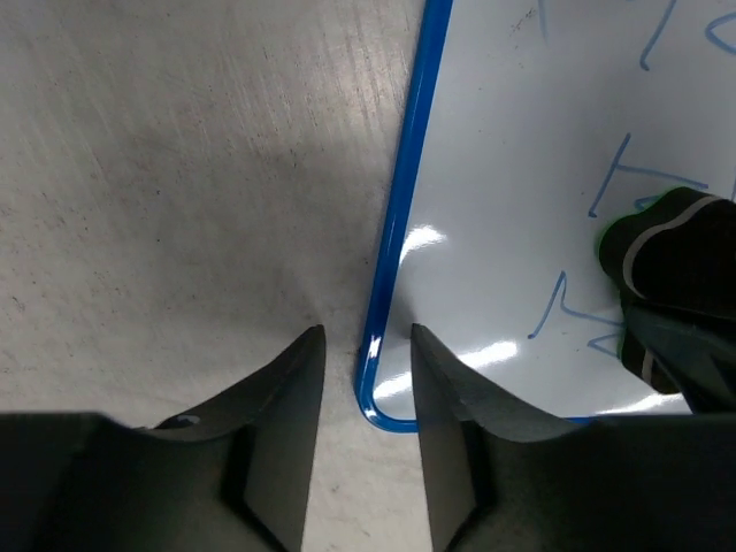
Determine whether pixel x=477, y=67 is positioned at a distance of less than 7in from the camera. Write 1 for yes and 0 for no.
1
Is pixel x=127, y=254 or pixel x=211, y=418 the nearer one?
pixel x=211, y=418
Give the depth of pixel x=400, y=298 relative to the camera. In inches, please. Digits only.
6.0
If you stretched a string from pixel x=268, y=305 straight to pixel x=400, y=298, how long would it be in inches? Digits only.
1.7
